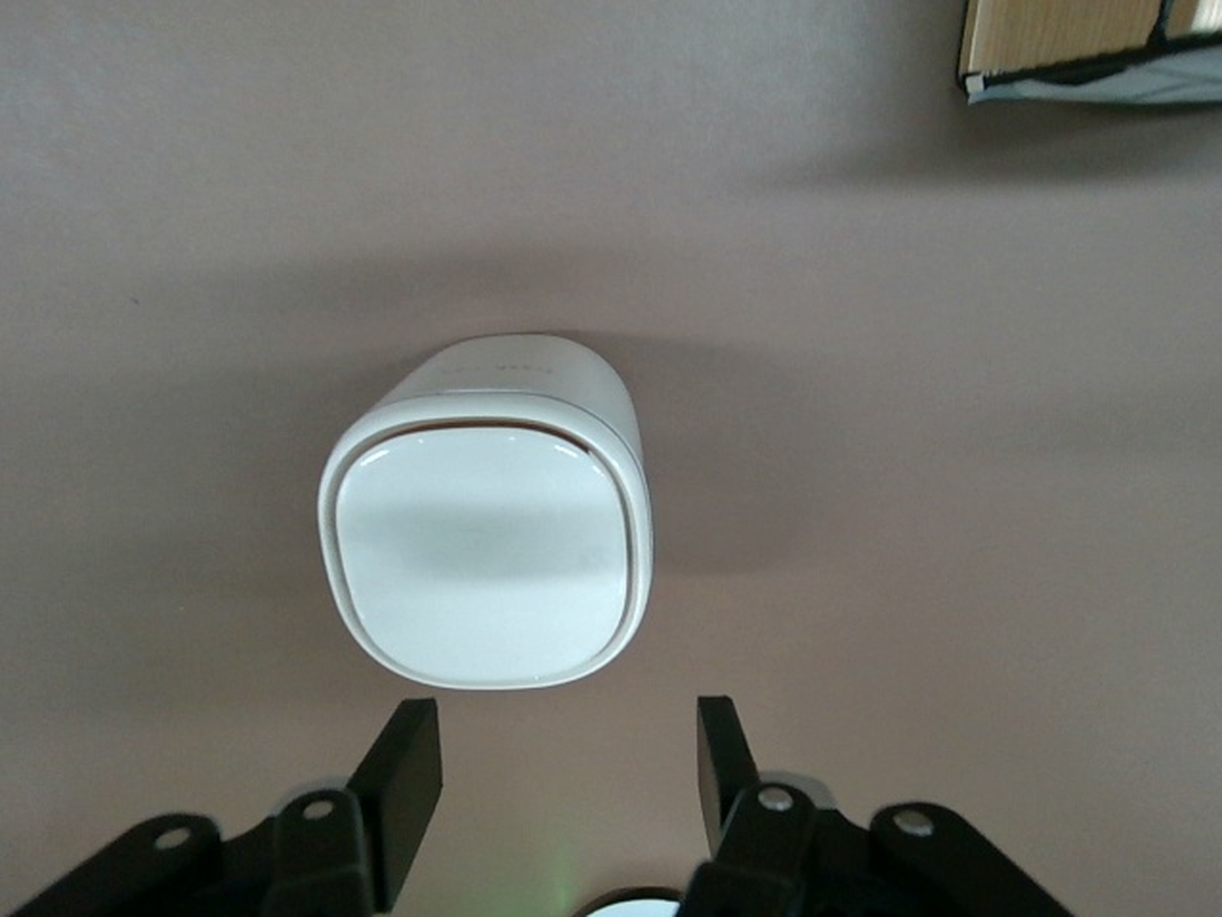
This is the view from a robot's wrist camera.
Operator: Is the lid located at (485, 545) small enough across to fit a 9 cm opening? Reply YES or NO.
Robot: NO
